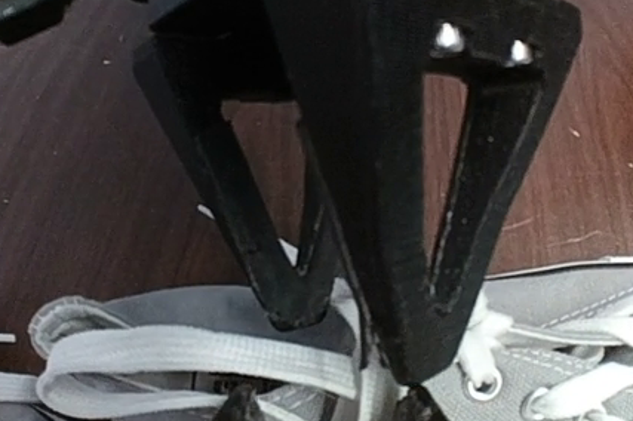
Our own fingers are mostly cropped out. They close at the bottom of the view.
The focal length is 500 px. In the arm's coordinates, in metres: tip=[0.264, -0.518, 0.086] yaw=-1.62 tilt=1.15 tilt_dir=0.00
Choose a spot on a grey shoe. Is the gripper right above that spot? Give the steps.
Grey shoe: pixel (612, 372)
Spot straight below the gripper: (329, 407)
Gap right in the image ≈ 0.070 m
Gap up in the image ≈ 0.004 m
Image right, in the arm's axes = (cos(yaw), sin(yaw)) = (cos(-1.62), sin(-1.62)) = (-0.049, -0.999)
Image up, in the arm's axes = (-sin(yaw), cos(yaw)) = (0.999, -0.049)
Move = gap right × image right + gap up × image up = 0.070 × (-0.049, -0.999) + 0.004 × (0.999, -0.049) = (0.001, -0.070) m
New position = tip + move = (0.264, -0.518) + (0.001, -0.070) = (0.265, -0.588) m
Distance to move = √(0.001² + (-0.070)²) = 0.070 m
Lined up (within 0.02 m)? 0.070 ≥ 0.02, so no
